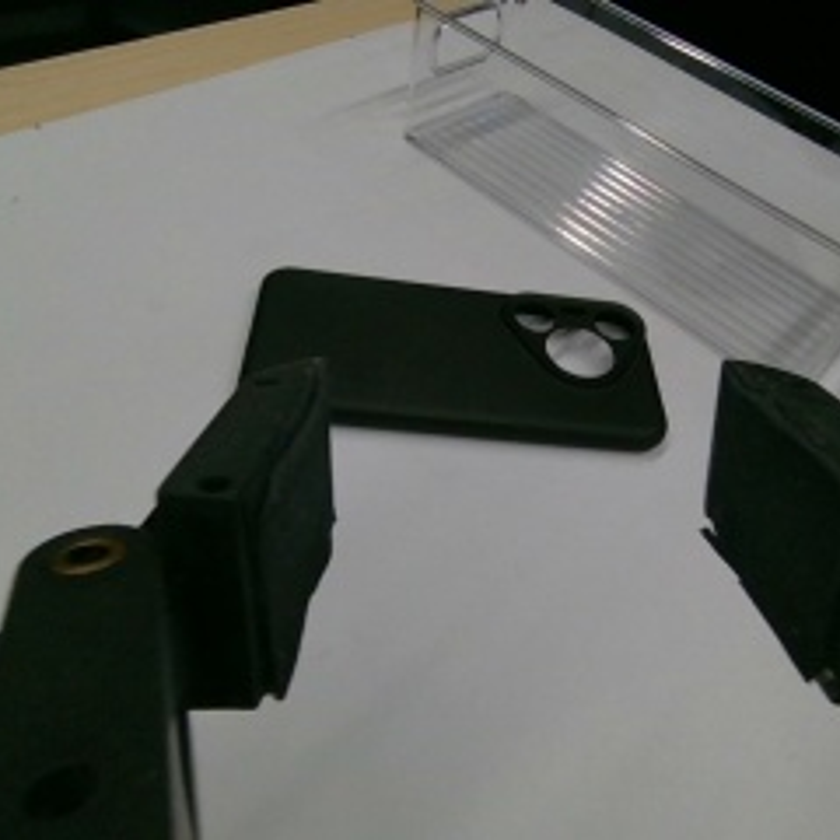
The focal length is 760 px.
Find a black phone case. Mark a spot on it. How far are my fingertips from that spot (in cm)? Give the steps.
Where the fingertips would meet: pixel (543, 433), depth ≈ 11.2 cm
Black phone case: pixel (432, 351), depth ≈ 30.0 cm
Ahead = object depth - fingertip depth = 30.0 - 11.2 = 18.8 cm
Right of the fingertips ≈ -2.7 cm
Down from the fingertips ≈ -2.9 cm
Total distance = sqrt(ahead^2 + right^2 + down^2) = sqrt(18.8^2 + (-2.7)^2 + (-2.9)^2) = 19.2 cm
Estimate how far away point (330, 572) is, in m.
0.24
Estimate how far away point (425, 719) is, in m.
0.22
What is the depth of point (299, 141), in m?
0.40
